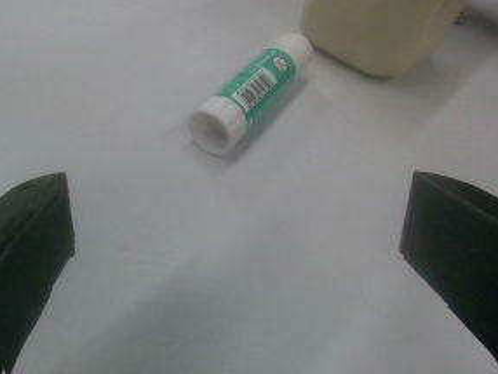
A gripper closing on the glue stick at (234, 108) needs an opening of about 1 inch.
